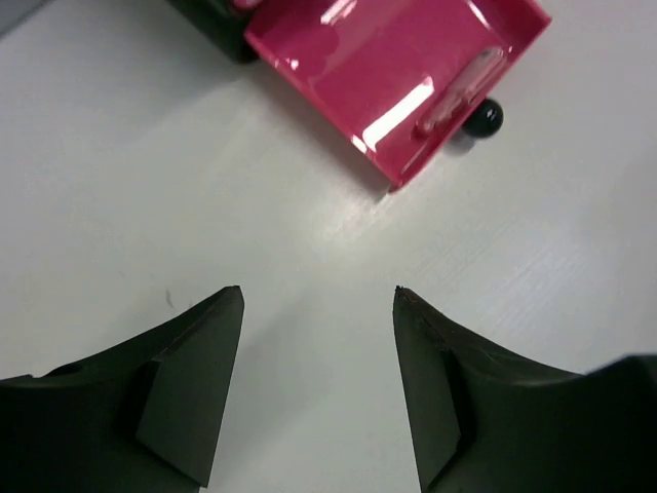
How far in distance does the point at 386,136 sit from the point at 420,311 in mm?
216

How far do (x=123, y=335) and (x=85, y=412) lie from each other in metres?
0.26

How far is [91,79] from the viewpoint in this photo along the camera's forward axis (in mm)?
288

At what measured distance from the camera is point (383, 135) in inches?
11.94

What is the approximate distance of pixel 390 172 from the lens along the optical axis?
276mm

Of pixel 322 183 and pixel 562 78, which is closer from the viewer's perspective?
pixel 322 183

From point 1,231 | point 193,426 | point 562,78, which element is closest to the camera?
point 193,426

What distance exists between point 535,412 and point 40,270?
327 mm

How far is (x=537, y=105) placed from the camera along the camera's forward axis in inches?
12.92

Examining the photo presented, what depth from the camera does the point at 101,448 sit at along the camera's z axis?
62 millimetres

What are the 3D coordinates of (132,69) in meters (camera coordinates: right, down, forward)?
(-0.146, -0.130, 0.291)

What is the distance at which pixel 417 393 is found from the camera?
111mm

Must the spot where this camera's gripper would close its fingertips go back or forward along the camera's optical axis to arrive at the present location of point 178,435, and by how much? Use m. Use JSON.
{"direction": "back", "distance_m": 0.058}

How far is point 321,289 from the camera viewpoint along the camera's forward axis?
304 millimetres

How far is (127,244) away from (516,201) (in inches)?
11.84

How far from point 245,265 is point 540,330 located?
240 mm

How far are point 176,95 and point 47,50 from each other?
93 mm

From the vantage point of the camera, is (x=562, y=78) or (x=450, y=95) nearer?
(x=450, y=95)

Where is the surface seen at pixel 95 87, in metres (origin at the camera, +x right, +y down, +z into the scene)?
(-0.171, -0.115, 0.288)

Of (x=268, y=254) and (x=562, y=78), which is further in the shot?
(x=562, y=78)

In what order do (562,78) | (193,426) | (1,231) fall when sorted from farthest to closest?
(562,78), (1,231), (193,426)

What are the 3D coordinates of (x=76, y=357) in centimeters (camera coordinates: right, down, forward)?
(-18.1, 7.9, 28.2)

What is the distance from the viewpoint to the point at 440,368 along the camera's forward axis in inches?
3.42

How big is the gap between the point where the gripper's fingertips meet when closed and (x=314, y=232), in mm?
158

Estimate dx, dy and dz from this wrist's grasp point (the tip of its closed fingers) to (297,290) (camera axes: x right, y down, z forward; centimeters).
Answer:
(-2.0, 1.4, 15.3)

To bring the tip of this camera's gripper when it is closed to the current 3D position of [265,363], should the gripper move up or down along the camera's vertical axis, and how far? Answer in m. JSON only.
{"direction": "down", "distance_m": 0.067}

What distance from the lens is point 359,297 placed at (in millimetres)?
307
